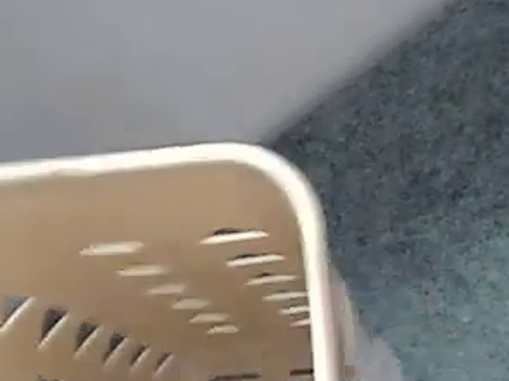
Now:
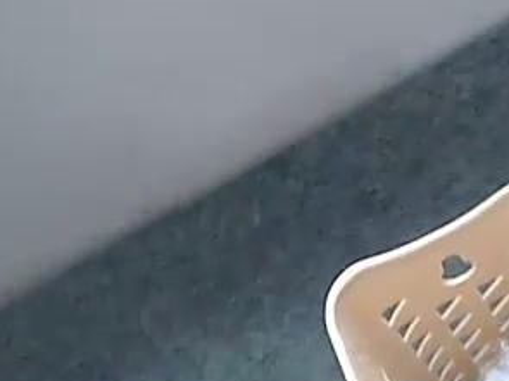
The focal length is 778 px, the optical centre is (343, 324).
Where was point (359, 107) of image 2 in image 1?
[395, 45]
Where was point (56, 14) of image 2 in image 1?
out of view
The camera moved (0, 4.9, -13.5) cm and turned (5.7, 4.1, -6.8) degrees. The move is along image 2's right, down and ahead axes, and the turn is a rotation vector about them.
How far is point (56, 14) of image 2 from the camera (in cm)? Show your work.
In image 1: out of view, so can't triangulate
Estimated depth ≈ 36.6 cm
